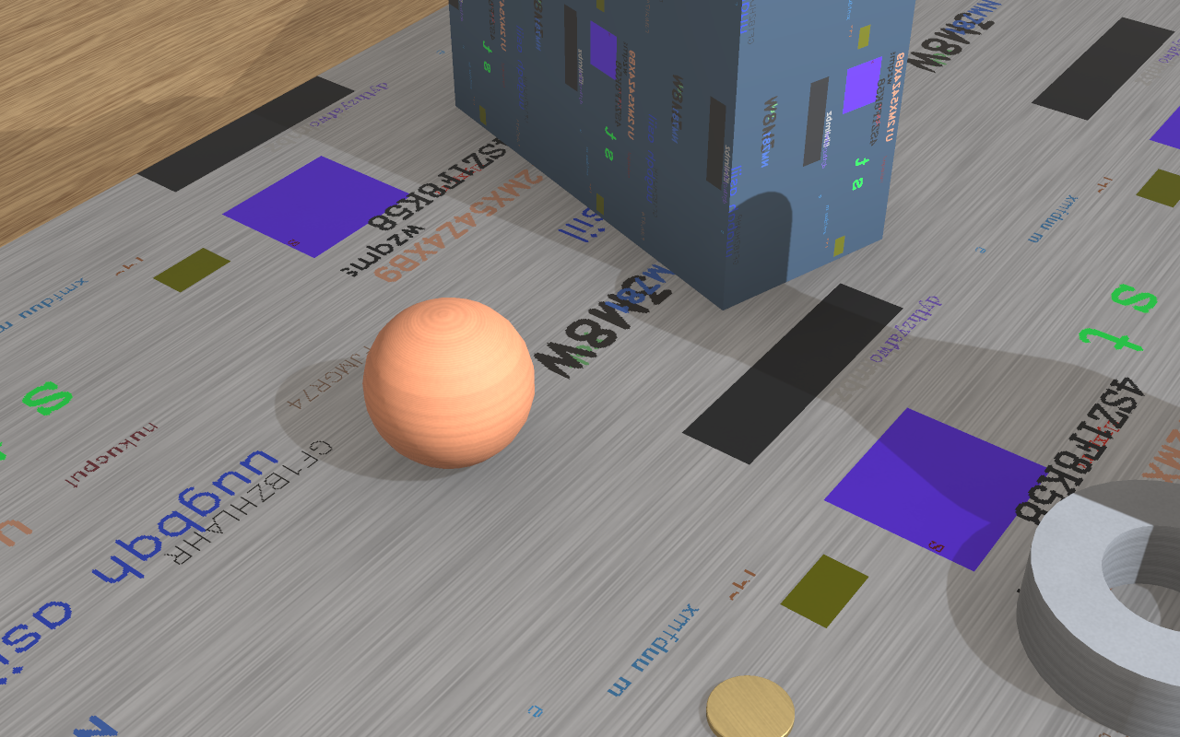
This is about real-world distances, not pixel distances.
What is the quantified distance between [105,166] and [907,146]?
1.559 meters

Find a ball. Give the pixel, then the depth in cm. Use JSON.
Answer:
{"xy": [448, 382], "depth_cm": 36.0}

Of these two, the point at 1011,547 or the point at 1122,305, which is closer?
the point at 1011,547

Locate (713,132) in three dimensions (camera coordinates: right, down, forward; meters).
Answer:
(0.033, -0.063, 0.409)

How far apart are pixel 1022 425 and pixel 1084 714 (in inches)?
3.73

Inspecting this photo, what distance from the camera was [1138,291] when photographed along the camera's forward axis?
1.464 feet

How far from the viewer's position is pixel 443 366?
360 millimetres

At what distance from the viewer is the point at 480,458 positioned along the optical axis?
1.229 ft

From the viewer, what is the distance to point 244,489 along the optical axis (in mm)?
382

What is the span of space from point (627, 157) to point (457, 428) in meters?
0.124

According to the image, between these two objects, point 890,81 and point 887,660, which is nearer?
point 887,660

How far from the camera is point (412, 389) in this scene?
0.361 m

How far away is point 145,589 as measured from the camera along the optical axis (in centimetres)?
35.6

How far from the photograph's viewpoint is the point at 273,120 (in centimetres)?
52.6

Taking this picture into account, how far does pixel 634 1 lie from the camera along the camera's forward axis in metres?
0.417

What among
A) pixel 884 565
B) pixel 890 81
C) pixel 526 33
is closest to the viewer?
pixel 884 565

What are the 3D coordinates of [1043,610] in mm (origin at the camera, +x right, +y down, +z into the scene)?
(98, 52, 328)

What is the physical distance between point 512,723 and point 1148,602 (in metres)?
0.149
